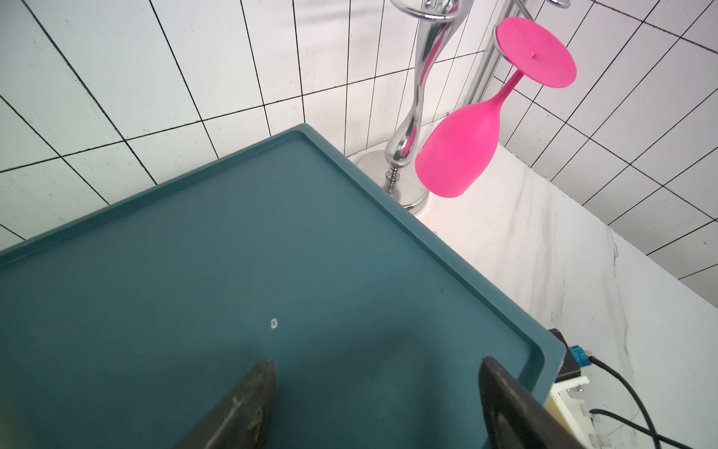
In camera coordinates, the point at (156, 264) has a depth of 12.2 centimetres.
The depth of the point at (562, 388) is 16.4 centimetres.
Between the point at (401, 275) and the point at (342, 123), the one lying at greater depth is the point at (342, 123).
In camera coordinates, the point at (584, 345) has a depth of 35.5 centimetres.
